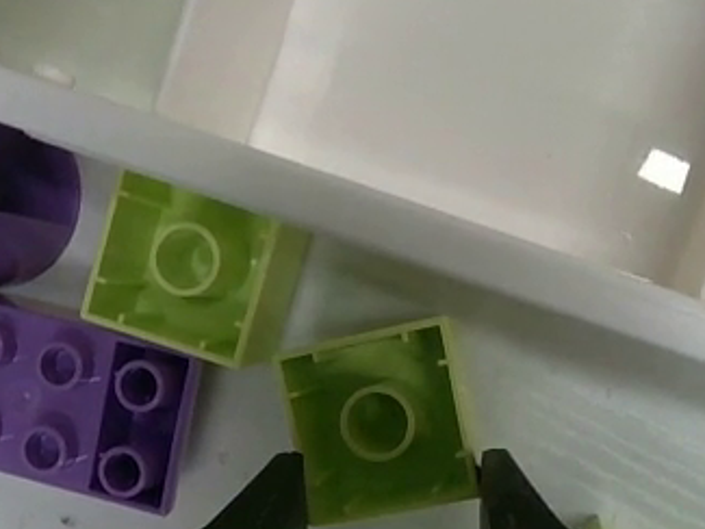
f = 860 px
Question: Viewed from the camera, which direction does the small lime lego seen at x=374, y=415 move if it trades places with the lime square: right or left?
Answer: left

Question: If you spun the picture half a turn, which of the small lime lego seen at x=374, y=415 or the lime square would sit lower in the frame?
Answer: the lime square

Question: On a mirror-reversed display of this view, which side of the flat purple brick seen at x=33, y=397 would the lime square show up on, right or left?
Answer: left

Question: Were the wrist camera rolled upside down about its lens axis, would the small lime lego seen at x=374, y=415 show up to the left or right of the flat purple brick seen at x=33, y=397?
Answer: left

